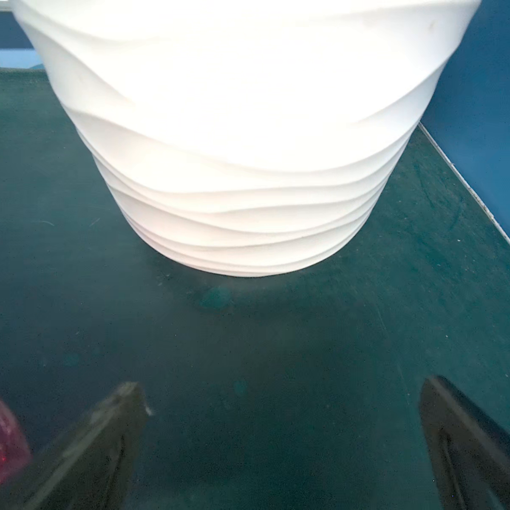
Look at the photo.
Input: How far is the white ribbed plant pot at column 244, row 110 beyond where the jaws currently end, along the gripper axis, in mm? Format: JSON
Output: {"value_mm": 37}
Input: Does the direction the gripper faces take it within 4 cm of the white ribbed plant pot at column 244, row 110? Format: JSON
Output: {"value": false}
